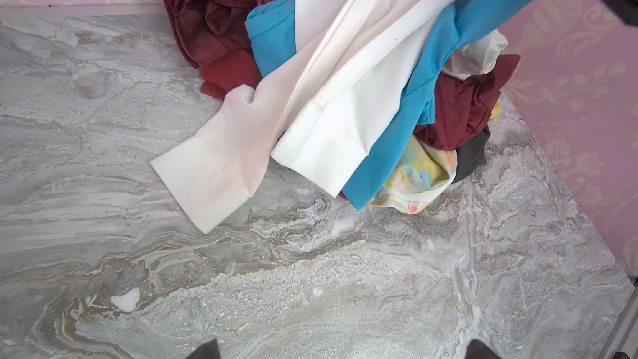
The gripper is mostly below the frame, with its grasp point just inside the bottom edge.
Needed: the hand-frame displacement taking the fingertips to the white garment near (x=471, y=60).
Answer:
15.6 cm to the right, 9.6 cm up, 28.0 cm forward
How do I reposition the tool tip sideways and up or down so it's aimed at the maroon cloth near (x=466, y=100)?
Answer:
19.4 cm to the right, 4.8 cm up
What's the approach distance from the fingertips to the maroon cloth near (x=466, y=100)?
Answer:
35.5 cm
